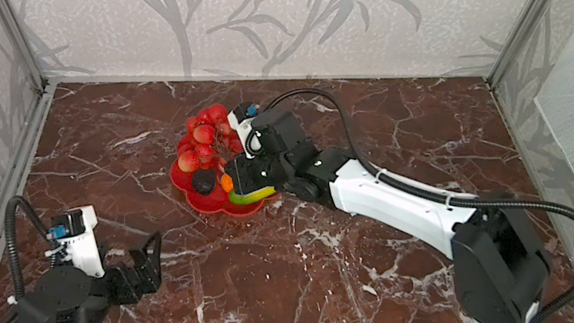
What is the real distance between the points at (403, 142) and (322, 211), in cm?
27.8
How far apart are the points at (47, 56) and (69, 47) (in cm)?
6.7
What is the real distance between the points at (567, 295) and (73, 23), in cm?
106.4
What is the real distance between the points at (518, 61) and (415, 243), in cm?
57.1
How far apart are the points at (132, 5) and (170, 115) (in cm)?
27.2
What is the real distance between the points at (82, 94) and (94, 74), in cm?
8.1
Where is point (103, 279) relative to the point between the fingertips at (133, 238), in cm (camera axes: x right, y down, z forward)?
-1.3, 2.7, -10.4
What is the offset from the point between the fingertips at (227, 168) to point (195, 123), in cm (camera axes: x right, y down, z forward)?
-6.5, -8.2, 5.0
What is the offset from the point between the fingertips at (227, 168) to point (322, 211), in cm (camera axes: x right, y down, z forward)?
19.4, 10.1, 10.6
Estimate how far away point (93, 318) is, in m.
0.580
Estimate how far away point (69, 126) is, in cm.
114.6
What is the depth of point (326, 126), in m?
1.152
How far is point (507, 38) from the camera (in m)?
1.188
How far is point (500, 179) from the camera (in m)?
1.056
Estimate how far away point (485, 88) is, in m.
1.242
